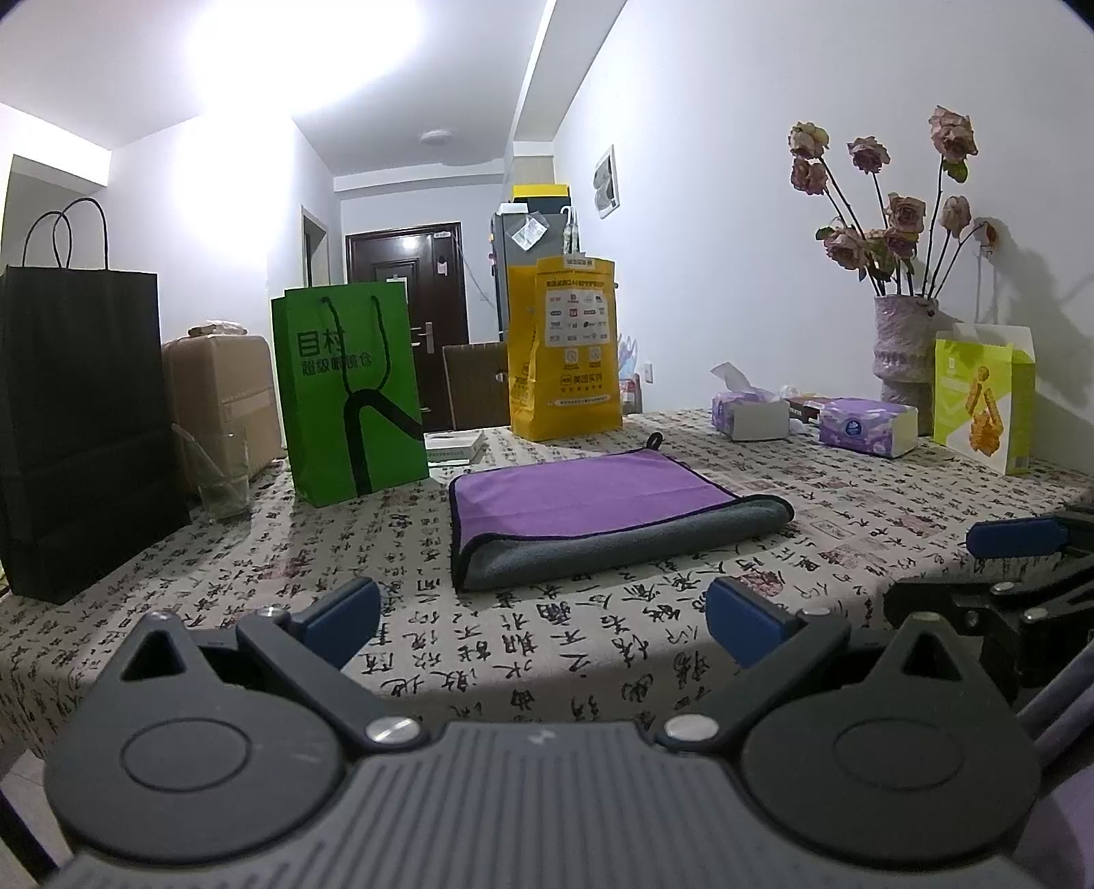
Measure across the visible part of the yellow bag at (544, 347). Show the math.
Physical size ≈ 19.4 cm
Endpoints: (507, 350), (615, 344)
Size in pixels = √((615 − 507)² + (350 − 344)²) = 108 px
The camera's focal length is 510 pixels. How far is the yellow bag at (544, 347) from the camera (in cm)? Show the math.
Depth = focal length × physical size / size in pixels = 510 × 19.4 / 108 = 91.6 cm
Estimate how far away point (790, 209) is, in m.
1.106
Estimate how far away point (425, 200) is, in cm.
464.9
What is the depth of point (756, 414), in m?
0.759
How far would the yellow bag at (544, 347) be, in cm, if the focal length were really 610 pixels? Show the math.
Depth = focal length × physical size / size in pixels = 610 × 19.4 / 108 = 109.6 cm
